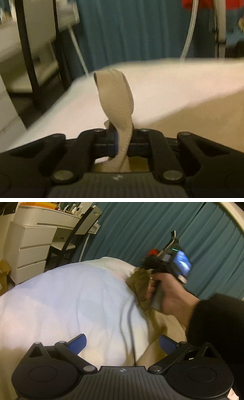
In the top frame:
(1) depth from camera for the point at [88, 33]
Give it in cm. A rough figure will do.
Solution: 146 cm
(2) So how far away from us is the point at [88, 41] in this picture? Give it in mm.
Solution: 1499 mm
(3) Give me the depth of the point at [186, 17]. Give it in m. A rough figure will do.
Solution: 1.14 m
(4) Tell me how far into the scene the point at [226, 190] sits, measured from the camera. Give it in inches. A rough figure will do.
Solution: 2 in
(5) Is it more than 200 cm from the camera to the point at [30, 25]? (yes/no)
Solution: no
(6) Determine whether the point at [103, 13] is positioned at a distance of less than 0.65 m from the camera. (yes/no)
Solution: no
